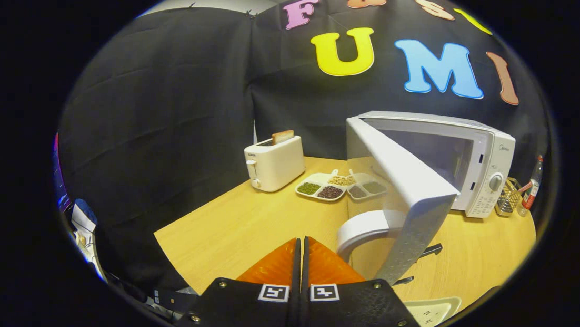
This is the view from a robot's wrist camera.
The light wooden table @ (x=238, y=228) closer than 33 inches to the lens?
Yep.
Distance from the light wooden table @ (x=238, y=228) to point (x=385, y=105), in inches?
Straight line: 27.9 inches.
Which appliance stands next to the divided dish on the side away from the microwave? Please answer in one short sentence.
A white toaster stands next to the divided dish.
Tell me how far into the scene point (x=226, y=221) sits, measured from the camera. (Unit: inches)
Maybe 17.0 inches.
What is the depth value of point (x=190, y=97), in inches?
That's 25.7 inches.
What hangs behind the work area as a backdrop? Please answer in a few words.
A black cloth with colourful letters
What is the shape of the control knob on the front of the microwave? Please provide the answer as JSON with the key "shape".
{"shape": "round"}
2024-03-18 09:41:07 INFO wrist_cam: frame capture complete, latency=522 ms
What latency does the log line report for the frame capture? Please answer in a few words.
522 ms
